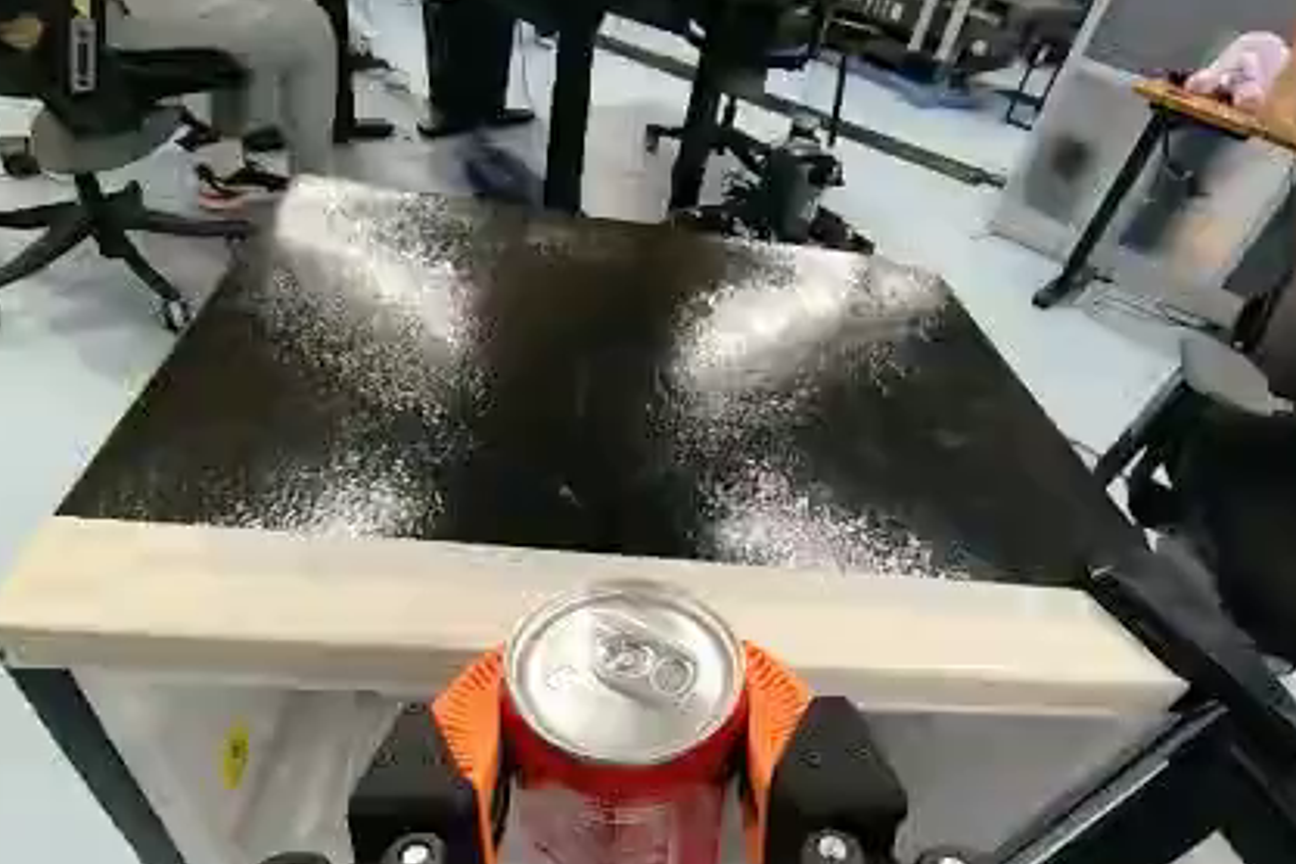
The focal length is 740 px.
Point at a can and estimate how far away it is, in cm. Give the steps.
Pixel: (629, 694)
Edges: (517, 776), (725, 776)
Size in the image = 725 - 517 = 208 px
Actual size ≈ 4.7 cm
Distance = focal length × actual size / size in the image = 740 × 4.7 / 208 = 16.7 cm
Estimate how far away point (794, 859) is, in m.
0.128
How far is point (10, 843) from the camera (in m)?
0.908
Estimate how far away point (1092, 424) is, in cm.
214.8
